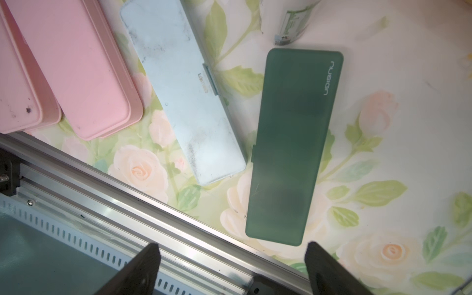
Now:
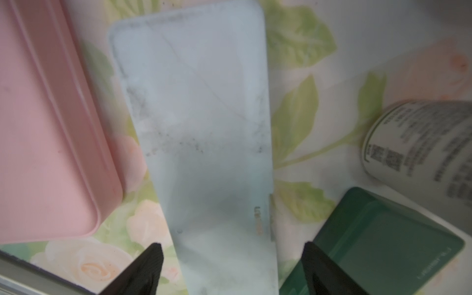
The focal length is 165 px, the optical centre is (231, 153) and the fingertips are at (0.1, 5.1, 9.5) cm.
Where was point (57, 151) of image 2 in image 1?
[108, 70]
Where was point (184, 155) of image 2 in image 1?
[157, 55]
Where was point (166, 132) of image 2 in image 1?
[147, 46]
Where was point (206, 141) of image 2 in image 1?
[164, 43]
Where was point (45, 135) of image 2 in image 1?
[103, 63]
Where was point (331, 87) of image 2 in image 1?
[228, 2]
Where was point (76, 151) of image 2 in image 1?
[116, 72]
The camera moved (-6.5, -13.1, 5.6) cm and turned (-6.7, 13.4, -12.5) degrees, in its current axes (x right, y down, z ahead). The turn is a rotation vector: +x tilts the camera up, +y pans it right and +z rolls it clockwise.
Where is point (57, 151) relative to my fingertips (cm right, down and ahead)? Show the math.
Match in image 1: (108, 70)
Lens distortion: small, but non-square pixels can throw off triangulation
Estimated depth ≈ 7.8 cm
Right of the camera = (x - centre x) × depth / focal length = (57 - 231) × 7.8 / 165 = -8.2 cm
Down from the camera = (y - centre y) × depth / focal length = (151 - 153) × 7.8 / 165 = -0.1 cm
From the fingertips = (right, down, depth) - fingertips = (-8.2, -0.1, 7.8) - (0.1, 5.1, 9.5) = (-8.3, -5.2, -1.7) cm
Between the fingers? no
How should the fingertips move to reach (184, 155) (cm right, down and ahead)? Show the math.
Match in image 1: (157, 55)
Lens distortion: small, but non-square pixels can throw off triangulation
Estimated depth ≈ 8.3 cm
Right of the camera = (x - centre x) × depth / focal length = (184 - 231) × 8.3 / 165 = -2.4 cm
Down from the camera = (y - centre y) × depth / focal length = (155 - 153) × 8.3 / 165 = 0.1 cm
From the fingertips = (right, down, depth) - fingertips = (-2.4, 0.1, 8.3) - (0.1, 5.1, 9.5) = (-2.5, -5.0, -1.2) cm
Between the fingers? no
